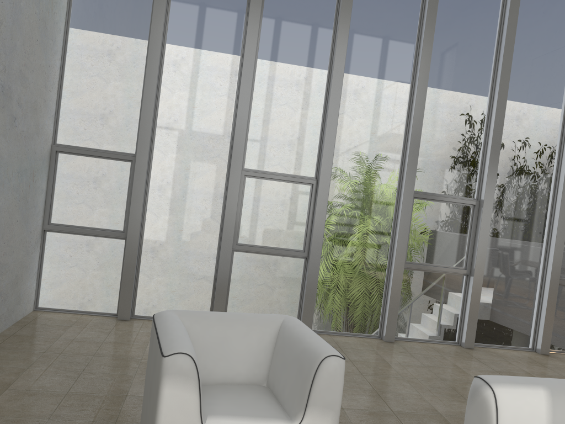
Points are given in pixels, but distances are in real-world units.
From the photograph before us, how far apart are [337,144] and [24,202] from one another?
9.86ft

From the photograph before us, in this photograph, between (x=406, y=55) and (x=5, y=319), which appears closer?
(x=5, y=319)

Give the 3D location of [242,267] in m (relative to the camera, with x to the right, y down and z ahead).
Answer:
(-0.41, 0.57, 5.04)

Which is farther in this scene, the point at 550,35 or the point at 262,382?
the point at 550,35

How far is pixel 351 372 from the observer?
4071 millimetres

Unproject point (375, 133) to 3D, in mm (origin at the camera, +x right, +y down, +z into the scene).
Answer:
(986, -834, 5190)

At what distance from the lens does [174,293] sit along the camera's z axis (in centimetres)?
495

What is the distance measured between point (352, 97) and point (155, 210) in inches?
92.2

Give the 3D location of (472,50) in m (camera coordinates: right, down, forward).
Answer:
(2.06, -1.75, 5.31)

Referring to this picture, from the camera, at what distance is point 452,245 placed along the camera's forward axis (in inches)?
211

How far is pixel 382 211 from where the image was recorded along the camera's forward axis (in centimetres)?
524

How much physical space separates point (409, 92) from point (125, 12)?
9.82ft

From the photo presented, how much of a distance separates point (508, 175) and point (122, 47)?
169 inches

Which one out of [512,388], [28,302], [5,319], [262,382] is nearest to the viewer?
[512,388]

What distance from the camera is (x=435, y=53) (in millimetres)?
5249

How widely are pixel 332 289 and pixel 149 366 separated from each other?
3.05 m

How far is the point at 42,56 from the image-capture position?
4177mm

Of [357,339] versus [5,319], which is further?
[357,339]

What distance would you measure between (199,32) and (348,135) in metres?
1.84

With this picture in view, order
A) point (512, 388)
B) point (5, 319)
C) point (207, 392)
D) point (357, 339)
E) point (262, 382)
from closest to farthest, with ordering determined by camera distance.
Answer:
point (512, 388) < point (207, 392) < point (262, 382) < point (5, 319) < point (357, 339)

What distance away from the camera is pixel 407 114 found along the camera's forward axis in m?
5.23

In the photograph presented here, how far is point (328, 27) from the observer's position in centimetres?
507

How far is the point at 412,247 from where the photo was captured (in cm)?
531
